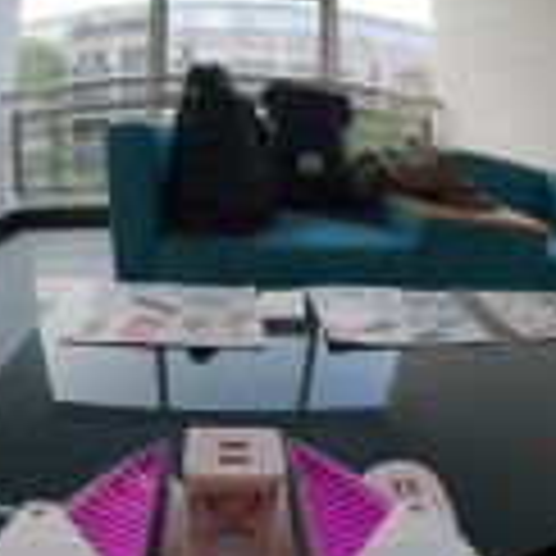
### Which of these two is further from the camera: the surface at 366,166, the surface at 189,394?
I think the surface at 366,166.

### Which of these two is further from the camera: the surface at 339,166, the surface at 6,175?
I think the surface at 6,175.

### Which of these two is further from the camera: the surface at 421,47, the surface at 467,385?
I think the surface at 421,47.

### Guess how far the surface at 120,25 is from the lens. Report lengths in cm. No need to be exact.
Close to 239 cm.

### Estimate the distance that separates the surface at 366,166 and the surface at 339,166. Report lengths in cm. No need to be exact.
About 11 cm apart.

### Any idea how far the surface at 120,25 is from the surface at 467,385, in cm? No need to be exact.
316 cm or so.

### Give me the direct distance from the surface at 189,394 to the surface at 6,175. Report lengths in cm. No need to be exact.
The distance is about 300 cm.

